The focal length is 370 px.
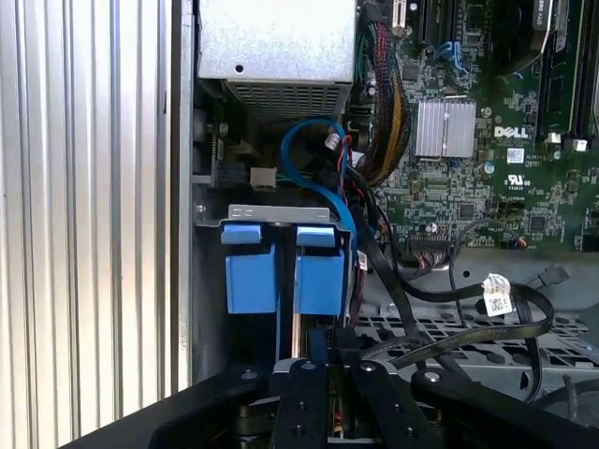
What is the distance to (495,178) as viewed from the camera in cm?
29.0

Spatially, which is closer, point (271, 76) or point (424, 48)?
point (271, 76)

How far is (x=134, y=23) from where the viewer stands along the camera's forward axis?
0.307 m

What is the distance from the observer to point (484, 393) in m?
0.095

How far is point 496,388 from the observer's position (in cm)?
22.4

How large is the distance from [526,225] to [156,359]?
0.336 m

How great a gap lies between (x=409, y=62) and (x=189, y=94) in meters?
0.202

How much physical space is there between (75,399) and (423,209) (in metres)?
0.353

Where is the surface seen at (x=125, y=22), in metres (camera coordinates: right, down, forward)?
(-0.146, -0.173, 0.307)

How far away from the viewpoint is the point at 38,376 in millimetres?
334

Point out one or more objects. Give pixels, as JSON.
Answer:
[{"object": "blue cable", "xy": [285, 152]}]

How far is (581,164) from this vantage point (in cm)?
28.7

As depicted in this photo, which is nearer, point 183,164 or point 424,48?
point 183,164

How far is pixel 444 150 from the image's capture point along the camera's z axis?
28.3 centimetres

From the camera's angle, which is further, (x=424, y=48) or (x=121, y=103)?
(x=121, y=103)

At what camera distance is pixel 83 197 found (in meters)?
0.319

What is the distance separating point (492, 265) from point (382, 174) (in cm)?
15.1

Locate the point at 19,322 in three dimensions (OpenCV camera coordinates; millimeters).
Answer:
(-253, 84, 329)
